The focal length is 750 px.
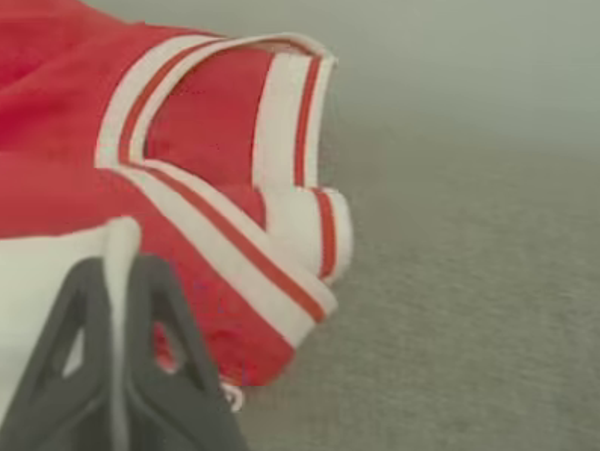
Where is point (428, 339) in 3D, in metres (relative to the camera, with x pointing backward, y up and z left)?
(-0.226, -0.033, -0.037)

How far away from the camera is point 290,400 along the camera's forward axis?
0.20 meters

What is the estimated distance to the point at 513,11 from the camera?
1.304 ft

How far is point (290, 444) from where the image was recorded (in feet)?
0.62

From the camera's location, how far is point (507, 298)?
0.25m

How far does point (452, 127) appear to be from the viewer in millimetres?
450

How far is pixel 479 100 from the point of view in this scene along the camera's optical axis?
0.43m

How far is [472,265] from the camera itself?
0.25m

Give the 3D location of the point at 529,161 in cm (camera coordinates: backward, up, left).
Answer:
(-31.1, 2.5, -8.7)

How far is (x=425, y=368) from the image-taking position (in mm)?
219

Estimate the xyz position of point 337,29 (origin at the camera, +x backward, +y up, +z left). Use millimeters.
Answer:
(-409, 104, -19)

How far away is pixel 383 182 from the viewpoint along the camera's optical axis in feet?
0.89
